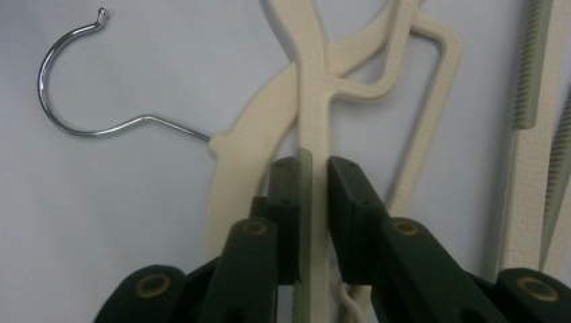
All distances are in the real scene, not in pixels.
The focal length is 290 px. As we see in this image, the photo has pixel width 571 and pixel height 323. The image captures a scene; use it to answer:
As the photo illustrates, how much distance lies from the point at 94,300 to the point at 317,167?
99 millimetres

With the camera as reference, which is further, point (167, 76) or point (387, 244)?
point (167, 76)

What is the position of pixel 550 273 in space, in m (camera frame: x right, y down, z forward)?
(0.084, 0.036, 0.092)

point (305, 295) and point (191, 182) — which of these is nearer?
point (305, 295)

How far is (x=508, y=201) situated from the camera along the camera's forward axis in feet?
0.356

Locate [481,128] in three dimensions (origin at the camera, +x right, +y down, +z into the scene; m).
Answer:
(0.078, -0.013, 0.116)

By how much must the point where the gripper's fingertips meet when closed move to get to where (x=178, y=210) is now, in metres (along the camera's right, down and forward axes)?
(-0.051, 0.013, 0.002)

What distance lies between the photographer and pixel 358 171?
8.5 cm

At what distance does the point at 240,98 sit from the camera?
0.119m

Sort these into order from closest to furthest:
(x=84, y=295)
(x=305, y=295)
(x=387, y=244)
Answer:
(x=387, y=244) → (x=305, y=295) → (x=84, y=295)

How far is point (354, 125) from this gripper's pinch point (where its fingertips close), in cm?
2.8

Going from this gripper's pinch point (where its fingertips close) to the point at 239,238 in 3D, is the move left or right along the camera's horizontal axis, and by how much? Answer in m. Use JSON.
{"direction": "left", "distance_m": 0.019}

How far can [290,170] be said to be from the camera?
0.086 metres

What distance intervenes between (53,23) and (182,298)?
0.453ft

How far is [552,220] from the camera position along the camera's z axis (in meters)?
0.109

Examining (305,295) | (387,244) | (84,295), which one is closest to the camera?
(387,244)

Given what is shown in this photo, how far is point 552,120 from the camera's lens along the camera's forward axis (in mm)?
110

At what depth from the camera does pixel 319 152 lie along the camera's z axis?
93 millimetres

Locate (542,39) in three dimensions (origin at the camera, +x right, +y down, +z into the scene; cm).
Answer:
(10.1, -4.8, 11.5)

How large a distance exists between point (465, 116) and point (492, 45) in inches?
1.31

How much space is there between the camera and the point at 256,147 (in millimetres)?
96

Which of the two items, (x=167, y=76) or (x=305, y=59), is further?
(x=167, y=76)

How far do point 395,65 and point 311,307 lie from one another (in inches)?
3.72

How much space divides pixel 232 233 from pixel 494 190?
0.344 feet

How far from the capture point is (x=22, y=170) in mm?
118

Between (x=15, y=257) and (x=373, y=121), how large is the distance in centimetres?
15.0

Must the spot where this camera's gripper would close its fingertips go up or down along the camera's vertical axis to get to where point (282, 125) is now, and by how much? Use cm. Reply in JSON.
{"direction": "up", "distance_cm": 1.8}
